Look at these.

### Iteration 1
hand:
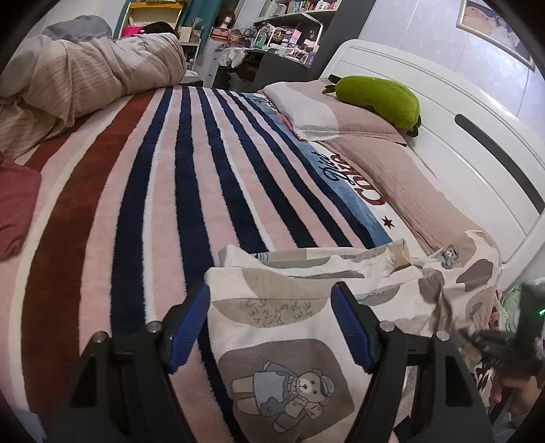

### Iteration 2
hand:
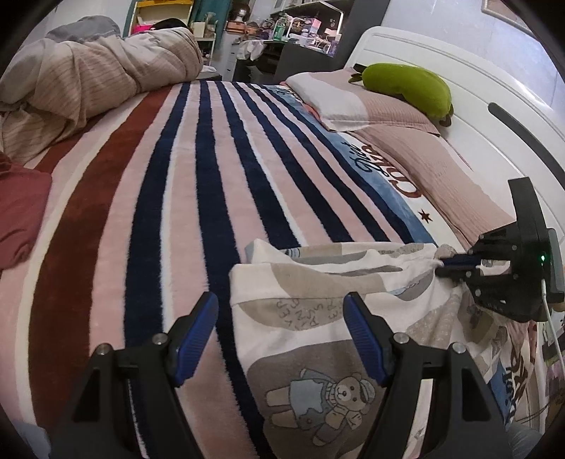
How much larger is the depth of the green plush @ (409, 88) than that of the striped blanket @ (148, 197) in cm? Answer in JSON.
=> {"answer_cm": 30.5}
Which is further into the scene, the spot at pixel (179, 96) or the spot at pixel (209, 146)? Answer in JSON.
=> {"answer": "spot at pixel (179, 96)"}
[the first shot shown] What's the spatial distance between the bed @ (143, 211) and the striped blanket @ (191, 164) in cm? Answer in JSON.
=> {"answer_cm": 13.4}
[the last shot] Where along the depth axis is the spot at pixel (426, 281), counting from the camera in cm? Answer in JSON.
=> {"answer_cm": 19.7}
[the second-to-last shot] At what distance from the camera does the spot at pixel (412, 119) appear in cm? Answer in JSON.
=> {"answer_cm": 57.7}
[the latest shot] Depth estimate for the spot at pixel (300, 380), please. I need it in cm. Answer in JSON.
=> {"answer_cm": 11.1}
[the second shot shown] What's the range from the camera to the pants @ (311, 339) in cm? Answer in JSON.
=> {"answer_cm": 13.2}
